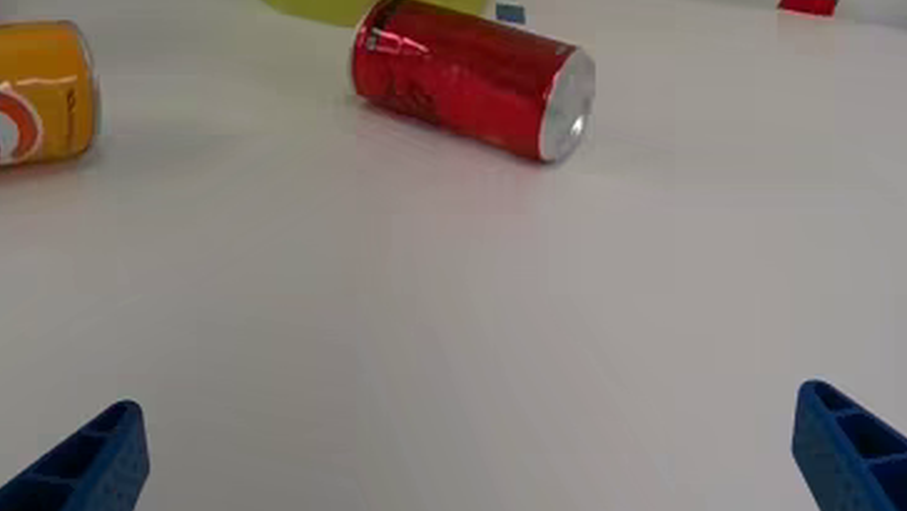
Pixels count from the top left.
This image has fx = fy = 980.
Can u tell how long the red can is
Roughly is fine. 4 in
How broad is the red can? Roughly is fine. 2 in
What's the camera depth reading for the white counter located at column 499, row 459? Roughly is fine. 11 in
